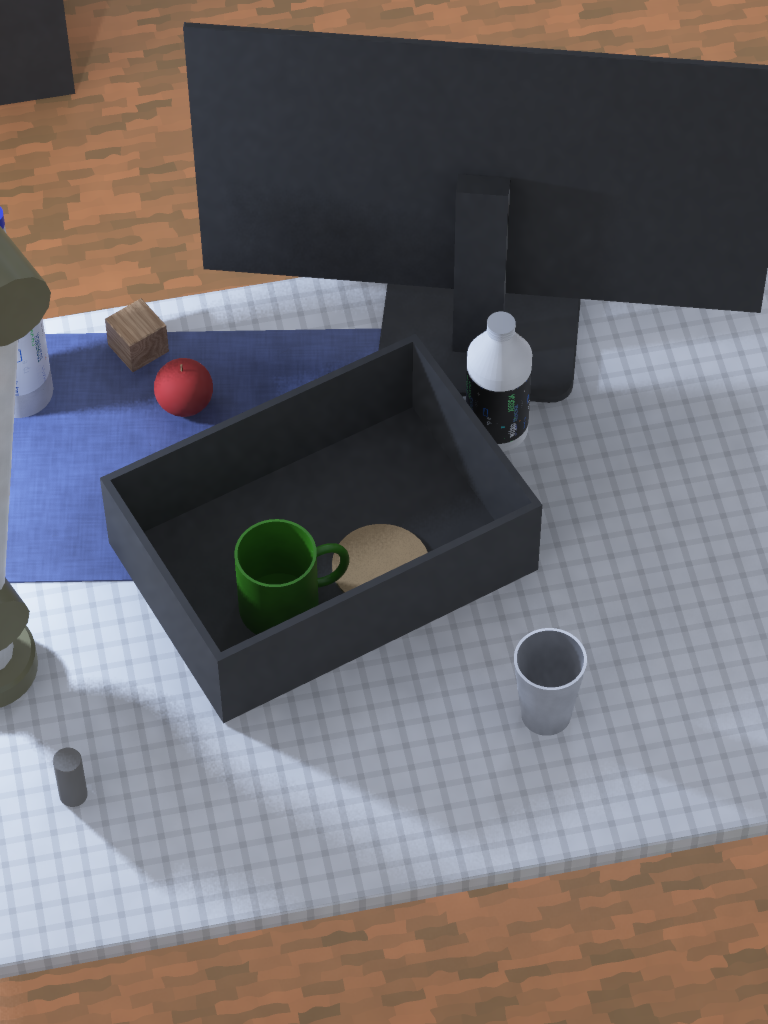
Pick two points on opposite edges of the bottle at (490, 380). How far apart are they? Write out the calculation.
Real span ≈ 6.8 cm
Edge pixels: (466, 380), (530, 382)
Span in pixels = √((530 − 466)² + (382 − 380)²) = 64 px
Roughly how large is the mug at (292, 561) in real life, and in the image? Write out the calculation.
Real span ≈ 10.8 cm
Edge pixels: (237, 588), (331, 543)
Span in pixels = √((331 − 237)² + (588 − 543)²) = 104 px
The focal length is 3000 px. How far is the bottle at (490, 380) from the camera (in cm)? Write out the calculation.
Depth = focal length × real span / span in pixels = 3000 × 6.8 / 64 = 318.8 cm
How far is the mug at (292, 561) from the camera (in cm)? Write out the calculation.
Depth = focal length × real span / span in pixels = 3000 × 10.8 / 104 = 311.5 cm
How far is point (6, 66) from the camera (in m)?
4.708
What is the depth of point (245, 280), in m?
4.573
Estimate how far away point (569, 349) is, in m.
3.353
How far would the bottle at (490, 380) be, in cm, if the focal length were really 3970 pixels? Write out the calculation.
Depth = focal length × real span / span in pixels = 3970 × 6.8 / 64 = 421.8 cm
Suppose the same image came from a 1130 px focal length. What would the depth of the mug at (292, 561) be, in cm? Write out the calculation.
Depth = focal length × real span / span in pixels = 1130 × 10.8 / 104 = 117.3 cm
